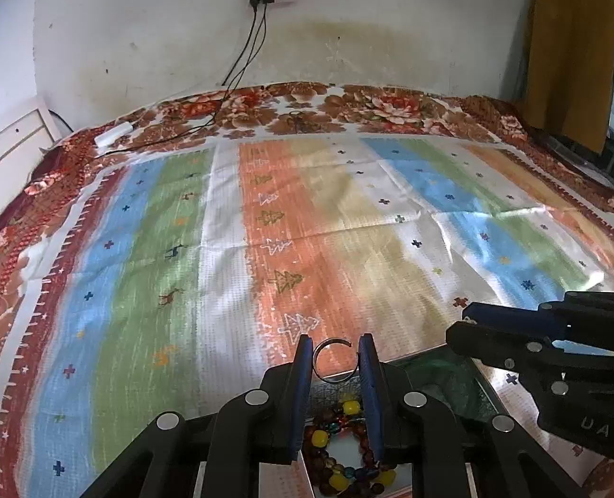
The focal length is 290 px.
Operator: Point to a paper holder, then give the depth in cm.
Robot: not in view
Operator: Where in the image can you see the striped bedspread?
Robot: column 282, row 245
Operator: Which is at less depth: the spot at column 100, row 243 or the spot at column 397, row 110?
Robot: spot at column 100, row 243
